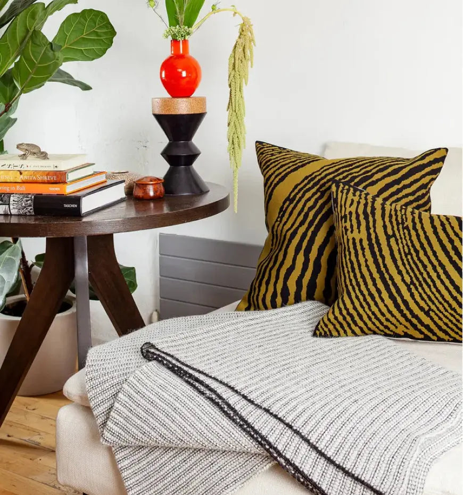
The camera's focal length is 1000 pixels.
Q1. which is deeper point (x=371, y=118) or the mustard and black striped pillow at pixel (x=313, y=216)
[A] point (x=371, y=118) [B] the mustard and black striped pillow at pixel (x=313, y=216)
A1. A

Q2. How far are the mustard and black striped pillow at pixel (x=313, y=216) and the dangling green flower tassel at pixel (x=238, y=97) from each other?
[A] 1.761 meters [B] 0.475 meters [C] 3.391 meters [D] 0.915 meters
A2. B

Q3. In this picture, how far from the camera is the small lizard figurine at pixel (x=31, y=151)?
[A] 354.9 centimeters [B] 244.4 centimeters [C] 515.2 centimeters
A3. B

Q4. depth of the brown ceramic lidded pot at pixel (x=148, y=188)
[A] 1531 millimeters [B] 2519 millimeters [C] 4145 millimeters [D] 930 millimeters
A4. B

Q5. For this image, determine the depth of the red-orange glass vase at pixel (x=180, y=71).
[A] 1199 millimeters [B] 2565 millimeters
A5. B

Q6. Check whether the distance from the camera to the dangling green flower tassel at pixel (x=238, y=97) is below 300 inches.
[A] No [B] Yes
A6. B

